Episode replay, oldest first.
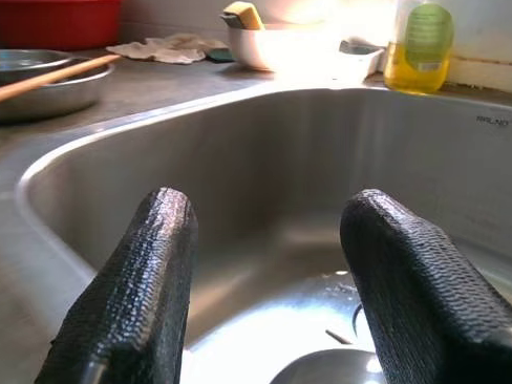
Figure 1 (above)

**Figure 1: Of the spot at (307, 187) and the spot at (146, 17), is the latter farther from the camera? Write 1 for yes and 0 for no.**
1

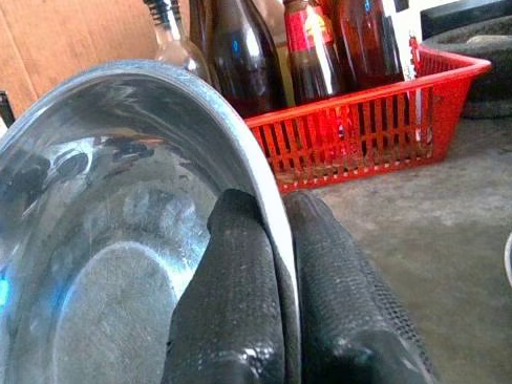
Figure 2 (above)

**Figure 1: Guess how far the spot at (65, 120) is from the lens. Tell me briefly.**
Close to 35.8 cm.

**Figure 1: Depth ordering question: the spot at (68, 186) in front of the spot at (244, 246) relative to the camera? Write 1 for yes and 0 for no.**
1

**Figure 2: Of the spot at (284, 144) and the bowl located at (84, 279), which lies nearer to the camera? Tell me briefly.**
The bowl located at (84, 279) is closest.

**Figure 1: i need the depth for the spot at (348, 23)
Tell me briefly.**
Around 59.5 cm.

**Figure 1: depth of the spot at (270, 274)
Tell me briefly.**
Somewhere near 50.3 cm.

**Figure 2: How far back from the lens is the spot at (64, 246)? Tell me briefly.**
Looks like 16.5 cm.

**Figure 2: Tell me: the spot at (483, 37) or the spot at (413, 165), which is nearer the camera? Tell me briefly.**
Looks like the spot at (413, 165).

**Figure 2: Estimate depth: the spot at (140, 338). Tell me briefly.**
I'd say 13.9 cm.

